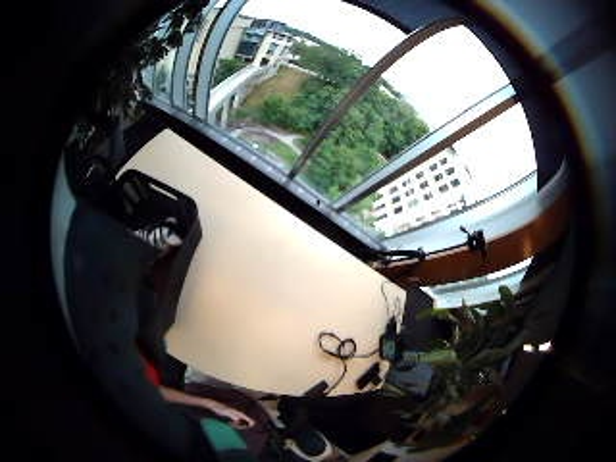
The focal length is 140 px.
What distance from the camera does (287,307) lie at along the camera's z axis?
41.3 cm

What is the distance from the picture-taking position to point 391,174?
0.87 metres

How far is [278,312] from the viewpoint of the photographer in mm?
394

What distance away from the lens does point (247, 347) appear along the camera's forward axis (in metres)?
0.32

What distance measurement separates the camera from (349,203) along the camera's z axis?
1195 millimetres

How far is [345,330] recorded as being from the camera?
471 millimetres

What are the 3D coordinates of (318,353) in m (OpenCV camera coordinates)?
(0.021, 0.454, 0.394)

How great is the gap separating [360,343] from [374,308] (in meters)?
0.17

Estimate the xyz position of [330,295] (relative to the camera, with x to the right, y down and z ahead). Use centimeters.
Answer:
(6.4, 26.5, 49.4)

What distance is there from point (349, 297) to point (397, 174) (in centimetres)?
80.6

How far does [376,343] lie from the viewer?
0.50 meters

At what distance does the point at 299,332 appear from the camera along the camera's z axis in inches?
15.66

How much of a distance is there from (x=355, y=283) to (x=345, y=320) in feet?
0.50

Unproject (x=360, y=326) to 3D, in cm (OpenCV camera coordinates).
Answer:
(20.0, 43.0, 50.5)

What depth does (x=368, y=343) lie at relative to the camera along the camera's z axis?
48.9cm
